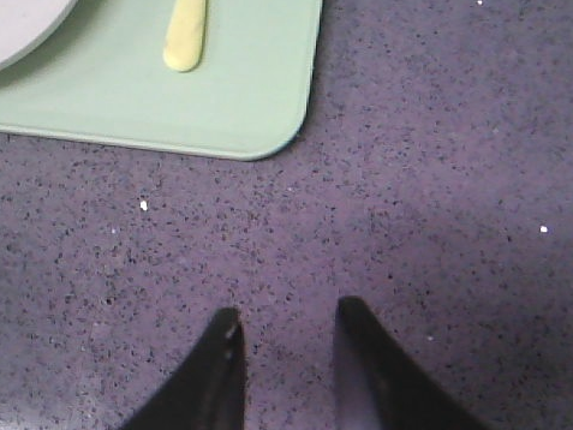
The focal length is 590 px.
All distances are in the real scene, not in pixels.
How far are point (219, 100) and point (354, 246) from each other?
0.12m

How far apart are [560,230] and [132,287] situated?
0.23 meters

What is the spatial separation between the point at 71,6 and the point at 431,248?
0.814 ft

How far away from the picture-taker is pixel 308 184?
33.2 centimetres

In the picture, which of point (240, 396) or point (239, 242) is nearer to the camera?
point (240, 396)

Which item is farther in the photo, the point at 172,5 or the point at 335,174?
the point at 172,5

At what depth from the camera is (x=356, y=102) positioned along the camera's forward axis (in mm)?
345

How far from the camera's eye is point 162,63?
35.5cm

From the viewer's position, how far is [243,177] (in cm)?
33.5

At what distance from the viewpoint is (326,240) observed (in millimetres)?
323

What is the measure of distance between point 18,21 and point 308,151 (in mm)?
197

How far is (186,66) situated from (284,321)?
0.16m

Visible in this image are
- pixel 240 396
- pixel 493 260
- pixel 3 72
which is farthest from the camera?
pixel 3 72

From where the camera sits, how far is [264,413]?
0.984ft

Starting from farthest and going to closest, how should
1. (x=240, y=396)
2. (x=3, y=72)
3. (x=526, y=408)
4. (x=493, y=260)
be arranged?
(x=3, y=72), (x=493, y=260), (x=526, y=408), (x=240, y=396)

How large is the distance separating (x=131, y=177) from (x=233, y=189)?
0.06 metres

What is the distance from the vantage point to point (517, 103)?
1.118 feet

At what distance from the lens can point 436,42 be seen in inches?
13.93

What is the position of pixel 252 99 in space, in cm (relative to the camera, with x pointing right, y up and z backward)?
(-2.0, 6.8, -34.6)

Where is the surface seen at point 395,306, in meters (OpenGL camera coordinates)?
(0.057, -0.048, -0.312)

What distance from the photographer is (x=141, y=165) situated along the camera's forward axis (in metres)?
0.34

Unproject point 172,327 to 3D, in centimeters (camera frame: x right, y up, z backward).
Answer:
(-6.0, -5.9, -31.3)
